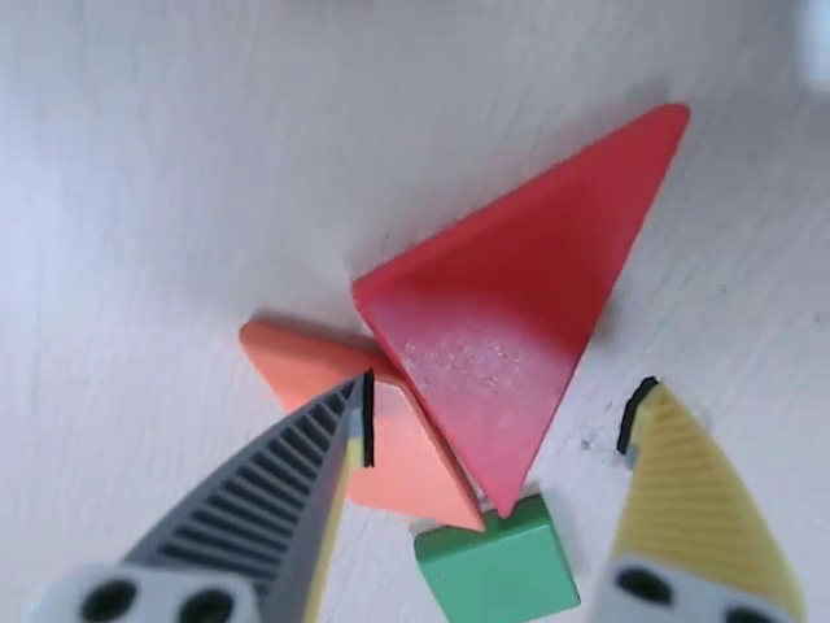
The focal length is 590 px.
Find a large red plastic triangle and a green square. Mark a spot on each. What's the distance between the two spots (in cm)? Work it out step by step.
Large red plastic triangle: pixel (518, 325), depth ≈ 12.0 cm
Green square: pixel (499, 570), depth ≈ 15.1 cm
Difference across the image ≈ 6.4 cm
Depth difference = 15.1 − 12.0 = 3.1 cm
Total distance = √(difference across the image² + depth difference²) = √(6.4² + 3.1²) = 7.1 cm
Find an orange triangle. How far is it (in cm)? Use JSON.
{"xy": [401, 447], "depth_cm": 13.4}
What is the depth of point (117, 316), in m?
0.117
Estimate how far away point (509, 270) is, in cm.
11.5
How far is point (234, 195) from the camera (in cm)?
10.8
